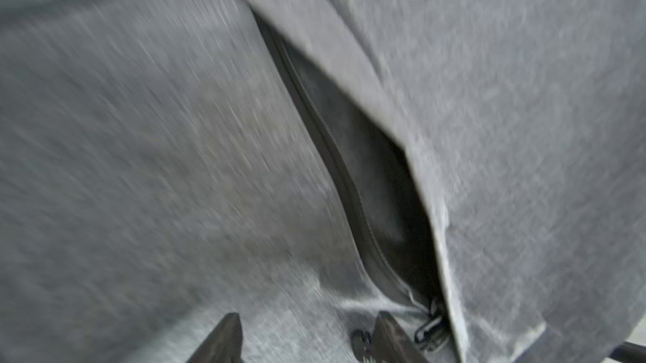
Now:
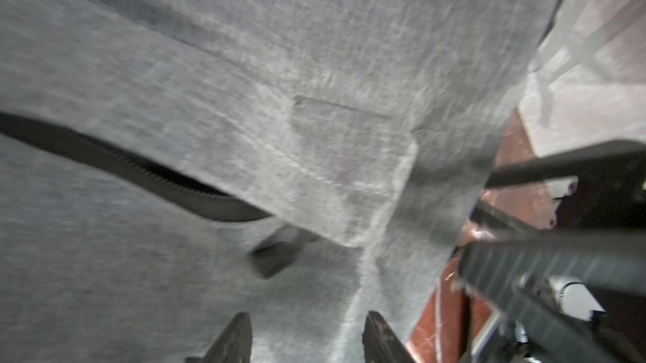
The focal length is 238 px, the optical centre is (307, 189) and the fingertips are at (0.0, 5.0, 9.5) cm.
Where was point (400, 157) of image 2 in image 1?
[528, 327]
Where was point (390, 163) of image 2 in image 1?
[516, 326]
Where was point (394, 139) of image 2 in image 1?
[526, 309]
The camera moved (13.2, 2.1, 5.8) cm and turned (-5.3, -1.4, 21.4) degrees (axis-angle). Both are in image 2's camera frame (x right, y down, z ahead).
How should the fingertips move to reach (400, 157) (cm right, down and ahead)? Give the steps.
Match in image 1: (528, 327)
Lens distortion: small
Corrected for the turn = (528, 327) rotated by (5.3, 1.4, -21.4) degrees = (563, 214)
Shift in x = 563 - 400 = 163 px
Pixels from centre = 563 - 307 = 256 px
Depth = (focal length * move right - pixels from centre * move ahead) / shift = (238 * 13.2 - 256 * 5.8) / 163 = (3141.6 - 1484.8) / 163 = 1656.8 / 163 = 10.2 cm
Right of the camera = (x - centre x) * depth / focal length = (400 - 307) * 10.2 / 238 = 4.0 cm
Down from the camera = (y - centre y) * depth / focal length = (157 - 189) * 10.2 / 238 = -1.4 cm
From the fingertips = (right, down, depth) - fingertips = (4.0, -1.4, 10.2) - (0.0, 5.0, 9.5) = (4.0, -6.4, 0.7) cm
If I closed now, would that point be between the fingertips? no
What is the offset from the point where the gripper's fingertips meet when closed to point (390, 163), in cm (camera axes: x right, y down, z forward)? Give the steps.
Match in image 1: (516, 326)
Lens distortion: small
Corrected for the turn = (516, 326) rotated by (5.3, 1.4, -21.4) degrees = (551, 217)
Shift in x = 551 - 390 = 161 px
Pixels from centre = 551 - 307 = 244 px
Depth = (focal length * move right - pixels from centre * move ahead) / shift = (238 * 13.2 - 244 * 5.8) / 161 = (3141.6 - 1415.2) / 161 = 1726.4 / 161 = 10.7 cm
Right of the camera = (x - centre x) * depth / focal length = (390 - 307) * 10.7 / 238 = 3.7 cm
Down from the camera = (y - centre y) * depth / focal length = (163 - 189) * 10.7 / 238 = -1.2 cm
From the fingertips = (right, down, depth) - fingertips = (3.7, -1.2, 10.7) - (0.0, 5.0, 9.5) = (3.7, -6.2, 1.2) cm
If I closed now, would that point be between the fingertips? no
